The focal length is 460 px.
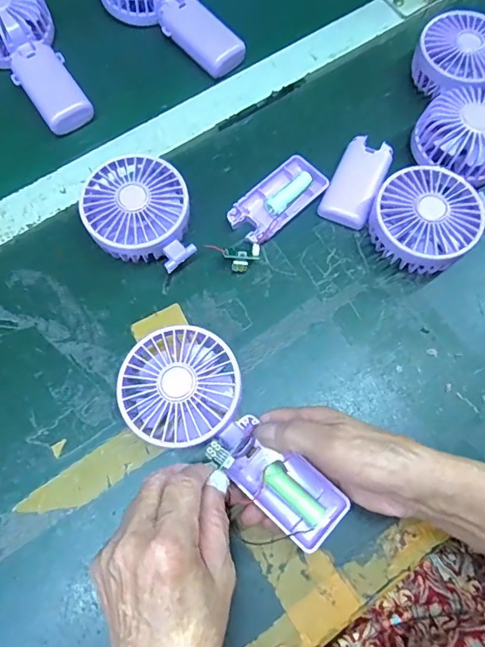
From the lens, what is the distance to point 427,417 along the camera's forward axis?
0.359 meters

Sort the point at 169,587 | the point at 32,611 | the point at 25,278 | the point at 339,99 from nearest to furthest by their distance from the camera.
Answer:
the point at 169,587
the point at 32,611
the point at 25,278
the point at 339,99

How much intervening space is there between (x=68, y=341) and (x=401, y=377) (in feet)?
0.899

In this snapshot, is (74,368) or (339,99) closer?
(74,368)

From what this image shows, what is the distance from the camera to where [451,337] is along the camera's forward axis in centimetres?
38.4

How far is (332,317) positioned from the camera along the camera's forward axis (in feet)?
1.266

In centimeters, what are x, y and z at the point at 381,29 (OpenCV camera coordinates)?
(14.7, -31.1, 48.5)

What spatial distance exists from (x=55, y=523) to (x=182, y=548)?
0.502 feet

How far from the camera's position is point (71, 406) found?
0.361 meters

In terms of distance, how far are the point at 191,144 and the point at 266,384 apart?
24.0 cm

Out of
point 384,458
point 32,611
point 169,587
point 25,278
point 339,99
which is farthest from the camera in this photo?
point 339,99

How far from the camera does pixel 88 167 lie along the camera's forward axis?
42.5 centimetres

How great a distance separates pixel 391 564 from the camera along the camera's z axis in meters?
0.325

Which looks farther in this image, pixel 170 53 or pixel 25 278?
pixel 170 53

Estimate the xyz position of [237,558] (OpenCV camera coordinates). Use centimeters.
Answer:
(-0.4, 16.7, 32.7)

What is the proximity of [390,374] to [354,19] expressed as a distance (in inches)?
15.27

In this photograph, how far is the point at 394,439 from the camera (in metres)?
0.283

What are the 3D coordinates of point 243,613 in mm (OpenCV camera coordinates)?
(1, 200, 317)

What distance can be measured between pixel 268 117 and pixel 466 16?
21.2cm

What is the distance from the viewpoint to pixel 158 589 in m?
0.222

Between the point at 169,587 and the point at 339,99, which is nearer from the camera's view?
the point at 169,587

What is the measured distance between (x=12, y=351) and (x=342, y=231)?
301 mm

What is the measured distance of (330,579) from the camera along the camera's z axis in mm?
321
